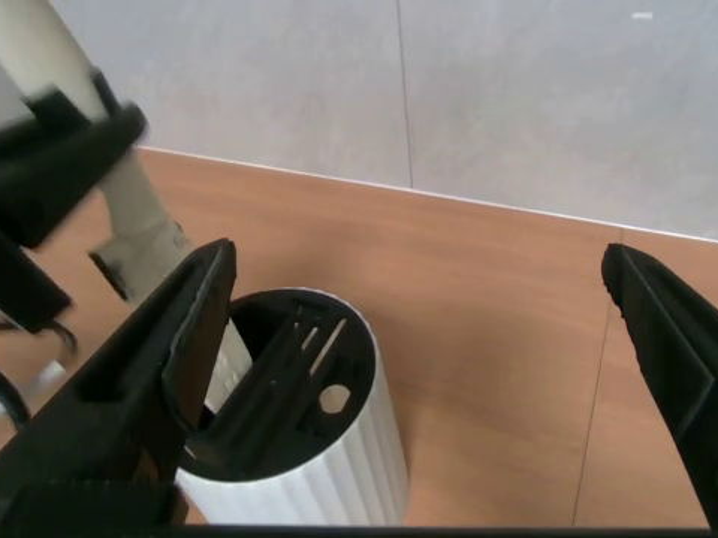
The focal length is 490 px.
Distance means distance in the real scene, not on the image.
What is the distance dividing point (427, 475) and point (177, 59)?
72.9cm

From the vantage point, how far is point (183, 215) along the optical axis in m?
0.835

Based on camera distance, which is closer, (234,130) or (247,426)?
(247,426)

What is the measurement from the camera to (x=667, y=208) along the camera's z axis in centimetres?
58.8

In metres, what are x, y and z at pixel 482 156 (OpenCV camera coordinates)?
(0.170, -0.155, 0.661)

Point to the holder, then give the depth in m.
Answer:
(308, 434), 0.291 m

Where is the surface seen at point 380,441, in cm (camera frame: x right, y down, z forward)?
(1.5, 11.7, 33.0)

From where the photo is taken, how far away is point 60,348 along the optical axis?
0.662 m

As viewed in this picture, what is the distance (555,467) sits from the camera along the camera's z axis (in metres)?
0.435

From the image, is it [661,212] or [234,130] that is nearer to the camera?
[661,212]

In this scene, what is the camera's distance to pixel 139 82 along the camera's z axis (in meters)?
0.882

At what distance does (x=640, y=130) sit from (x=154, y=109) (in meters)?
0.800

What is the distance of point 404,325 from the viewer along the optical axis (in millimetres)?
591

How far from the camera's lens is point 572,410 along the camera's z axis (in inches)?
18.63

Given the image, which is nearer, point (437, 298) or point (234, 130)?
point (437, 298)

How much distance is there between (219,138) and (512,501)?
74.7cm

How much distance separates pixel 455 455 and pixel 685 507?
0.196 meters

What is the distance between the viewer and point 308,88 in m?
0.719
